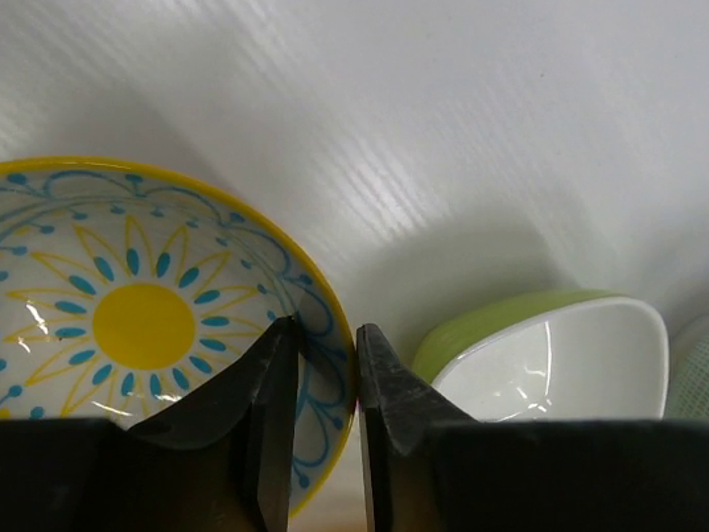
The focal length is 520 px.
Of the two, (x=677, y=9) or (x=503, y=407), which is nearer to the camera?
(x=677, y=9)

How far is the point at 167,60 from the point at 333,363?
0.099 metres

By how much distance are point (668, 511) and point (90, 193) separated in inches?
5.12

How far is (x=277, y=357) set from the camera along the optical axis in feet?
0.384

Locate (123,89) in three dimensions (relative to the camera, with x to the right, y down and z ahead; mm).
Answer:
(-67, -51, 148)

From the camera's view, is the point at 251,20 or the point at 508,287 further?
the point at 508,287

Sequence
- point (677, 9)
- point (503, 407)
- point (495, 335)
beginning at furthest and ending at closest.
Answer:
point (503, 407)
point (677, 9)
point (495, 335)

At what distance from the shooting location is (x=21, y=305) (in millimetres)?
141

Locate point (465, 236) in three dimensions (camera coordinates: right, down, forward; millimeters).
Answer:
(42, -11, 198)

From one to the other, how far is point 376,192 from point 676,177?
0.133m

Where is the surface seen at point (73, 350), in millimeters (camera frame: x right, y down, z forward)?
(-83, 25, 150)

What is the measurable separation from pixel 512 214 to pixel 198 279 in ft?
0.396

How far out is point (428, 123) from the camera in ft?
0.584

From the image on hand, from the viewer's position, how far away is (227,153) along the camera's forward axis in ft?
0.534

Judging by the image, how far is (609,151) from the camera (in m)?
0.203

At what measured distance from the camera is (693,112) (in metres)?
0.208

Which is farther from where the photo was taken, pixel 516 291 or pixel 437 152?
pixel 516 291

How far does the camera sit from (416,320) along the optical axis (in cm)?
20.5

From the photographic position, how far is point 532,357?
218mm

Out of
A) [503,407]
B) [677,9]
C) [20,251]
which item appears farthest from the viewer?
[503,407]

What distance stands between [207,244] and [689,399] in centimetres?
20.7

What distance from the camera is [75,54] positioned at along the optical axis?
0.142 metres

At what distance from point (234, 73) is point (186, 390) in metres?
0.099
